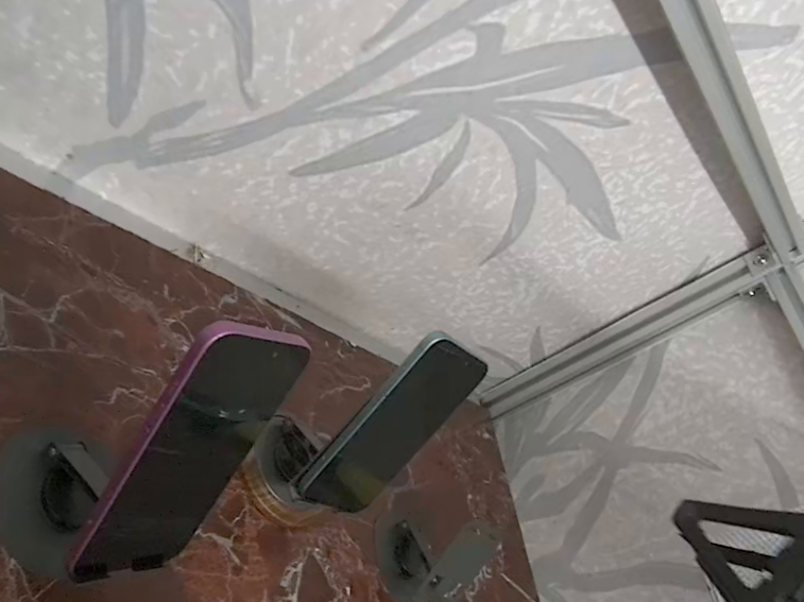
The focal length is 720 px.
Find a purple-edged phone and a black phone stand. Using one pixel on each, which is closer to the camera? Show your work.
Purple-edged phone: at (241, 367), depth ≈ 32.7 cm
Black phone stand: at (50, 479), depth ≈ 39.1 cm
Depths: 32.7 < 39.1
Answer: purple-edged phone
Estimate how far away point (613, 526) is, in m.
0.850
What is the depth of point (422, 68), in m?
0.516
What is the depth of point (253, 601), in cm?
48.1
